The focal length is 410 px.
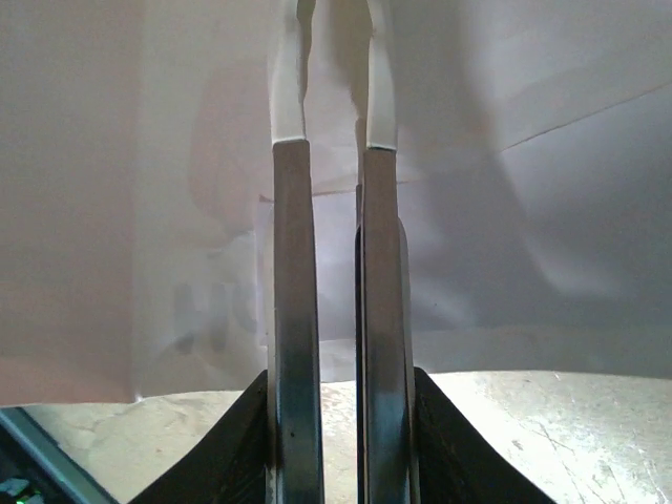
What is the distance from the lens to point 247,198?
185 millimetres

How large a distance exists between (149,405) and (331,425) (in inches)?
4.59

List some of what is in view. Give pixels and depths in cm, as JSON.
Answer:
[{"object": "bag", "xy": [504, 210], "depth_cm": 13.4}, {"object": "table", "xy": [546, 420], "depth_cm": 13.6}]

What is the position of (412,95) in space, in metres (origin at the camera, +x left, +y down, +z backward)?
(-0.027, -0.054, -0.143)

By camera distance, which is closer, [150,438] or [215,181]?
[215,181]

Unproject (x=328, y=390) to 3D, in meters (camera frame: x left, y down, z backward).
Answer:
(0.003, 0.059, -0.173)

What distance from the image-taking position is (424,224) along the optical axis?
14.7 centimetres

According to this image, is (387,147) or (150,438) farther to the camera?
(150,438)

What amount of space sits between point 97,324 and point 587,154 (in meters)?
0.270

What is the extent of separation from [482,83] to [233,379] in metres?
0.168

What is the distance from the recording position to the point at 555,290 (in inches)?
5.12

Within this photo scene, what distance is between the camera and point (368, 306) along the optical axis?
7.9 cm

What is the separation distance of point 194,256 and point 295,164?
0.138m

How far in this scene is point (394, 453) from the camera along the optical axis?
0.236ft

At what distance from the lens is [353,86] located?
15.4cm

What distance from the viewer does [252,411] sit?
72mm

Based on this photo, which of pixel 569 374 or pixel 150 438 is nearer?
pixel 569 374

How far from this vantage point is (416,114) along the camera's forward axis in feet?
0.470
